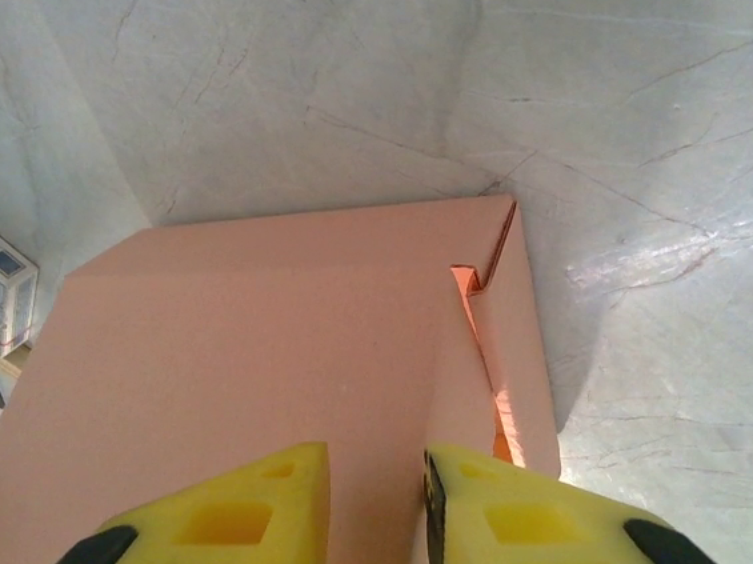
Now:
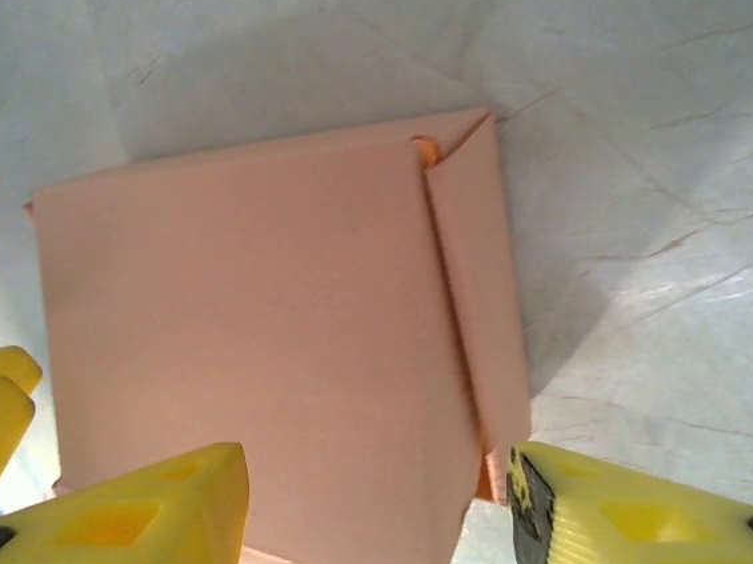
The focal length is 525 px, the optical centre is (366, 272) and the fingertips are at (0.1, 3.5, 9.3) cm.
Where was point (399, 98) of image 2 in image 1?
[395, 182]
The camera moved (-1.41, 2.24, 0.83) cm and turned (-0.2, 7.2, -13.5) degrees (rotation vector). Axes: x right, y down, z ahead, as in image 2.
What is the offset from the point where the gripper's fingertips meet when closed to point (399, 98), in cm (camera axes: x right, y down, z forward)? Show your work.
In image 1: (395, 182)
Lens distortion: small
With the camera's turn undone = (395, 182) rotated by (0.2, -7.2, 13.5) degrees = (350, 182)
Shift in y = 182 - 98 = 84 px
Pixels from centre = 182 - 272 = -90 px
Depth = (focal length × move down - pixels from centre × move ahead) / shift = (525 × 2.24 - (-90) × 0.83) / 84 = (1176 - (-74.7)) / 84 = 1250.7 / 84 = 14.9 cm
Right of the camera = (x - centre x) × depth / focal length = (399 - 366) × 14.9 / 525 = 0.9 cm
Down from the camera = (y - centre y) × depth / focal length = (98 - 272) × 14.9 / 525 = -4.9 cm
Offset = (right, down, depth) - fingertips = (0.9, -4.9, 14.9) - (0.1, 3.5, 9.3) = (0.8, -8.4, 5.6) cm
Between the fingers? no
